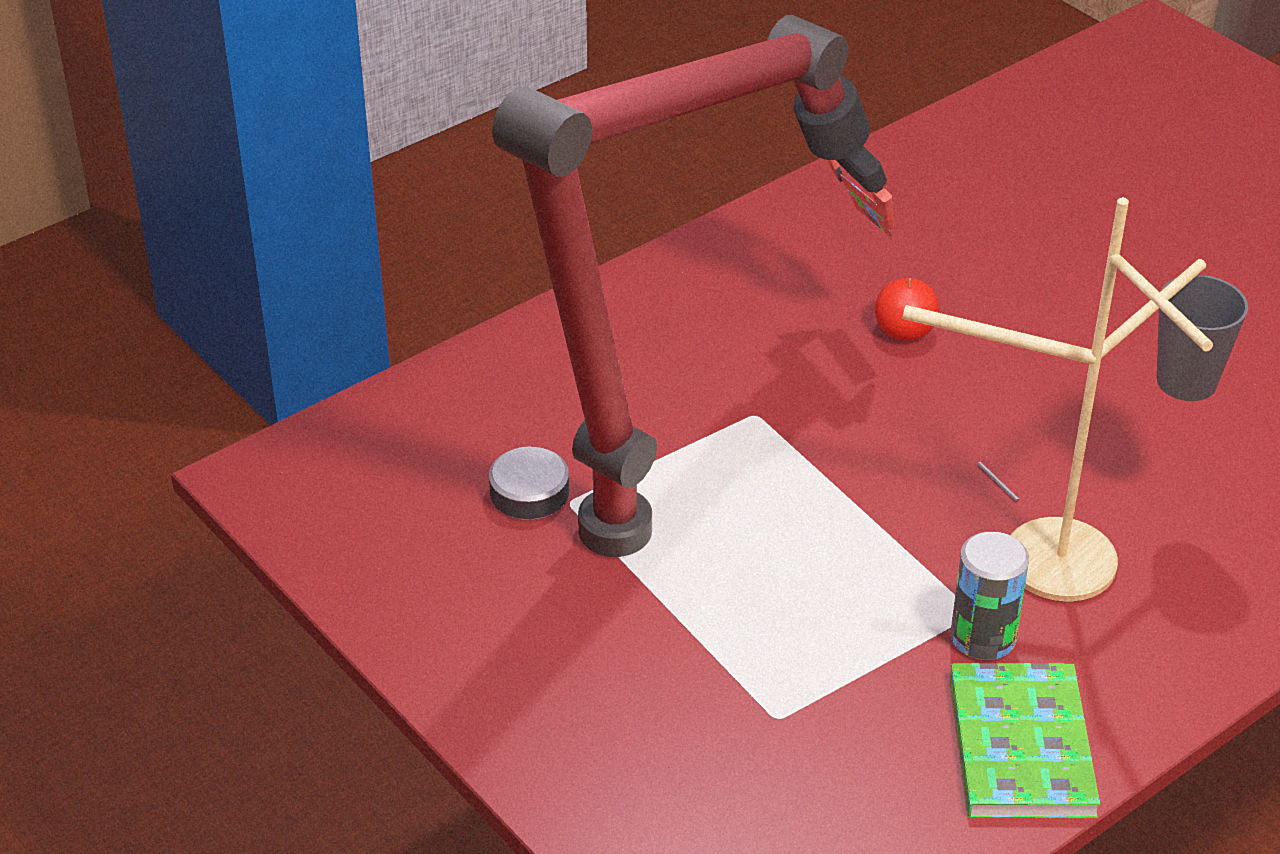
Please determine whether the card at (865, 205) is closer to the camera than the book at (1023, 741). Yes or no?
No.
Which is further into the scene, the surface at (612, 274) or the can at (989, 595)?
surface at (612, 274)
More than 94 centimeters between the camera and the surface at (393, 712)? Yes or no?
Yes.
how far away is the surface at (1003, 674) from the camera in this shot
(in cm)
225
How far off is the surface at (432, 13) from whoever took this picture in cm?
422
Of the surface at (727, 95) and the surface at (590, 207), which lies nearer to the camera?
surface at (727, 95)
